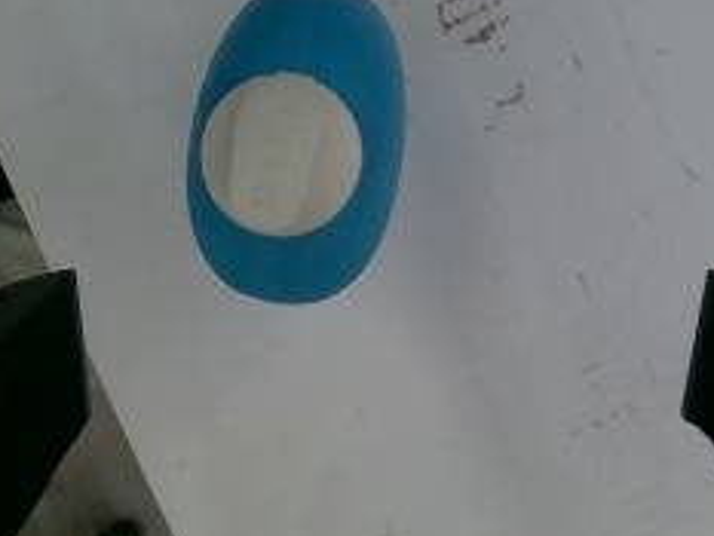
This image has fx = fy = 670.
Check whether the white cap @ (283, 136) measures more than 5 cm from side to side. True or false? False
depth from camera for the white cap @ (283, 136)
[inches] Roughly 4.9 in
